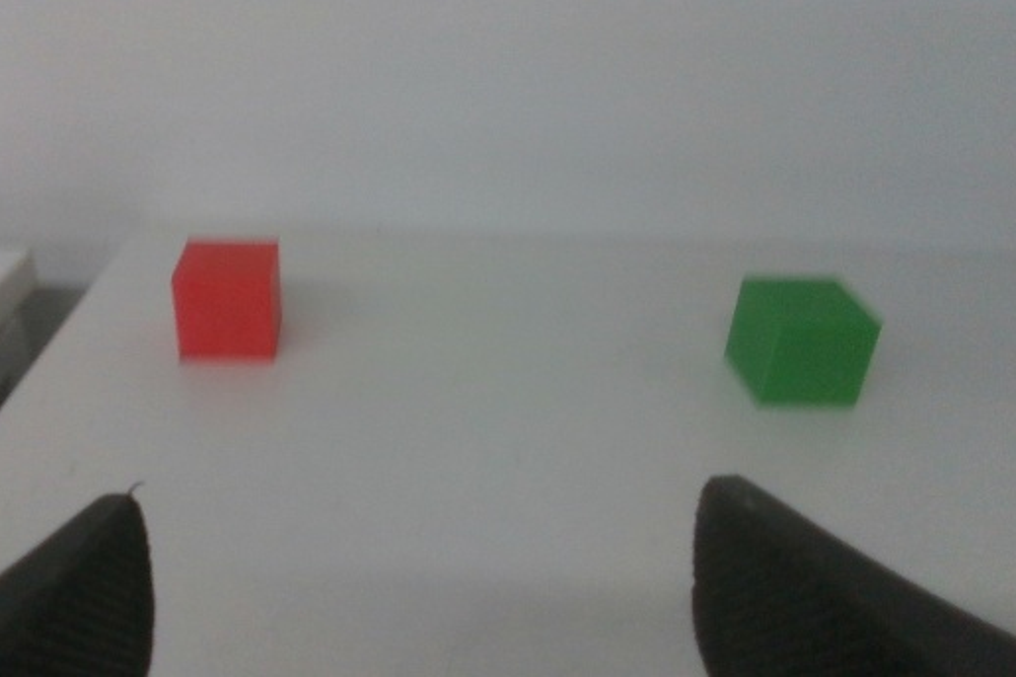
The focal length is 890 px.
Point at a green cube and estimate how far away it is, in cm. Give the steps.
Pixel: (801, 328)
Endpoints: (801, 402), (805, 278)
Apparent span = √((805 − 801)² + (402 − 278)²) = 124 px
True span ≈ 6.7 cm
Depth = focal length × true span ÷ apparent span = 890 × 6.7 ÷ 124 = 48.1 cm
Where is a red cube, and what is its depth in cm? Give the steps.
Pixel: (227, 312)
Endpoints: (225, 241), (225, 356)
Apparent span = 356 − 241 = 115 px
True span ≈ 6.6 cm
Depth = focal length × true span ÷ apparent span = 890 × 6.6 ÷ 115 = 51.1 cm
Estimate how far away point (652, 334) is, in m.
0.536
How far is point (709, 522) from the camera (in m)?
0.113
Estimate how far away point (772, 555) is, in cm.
9.6
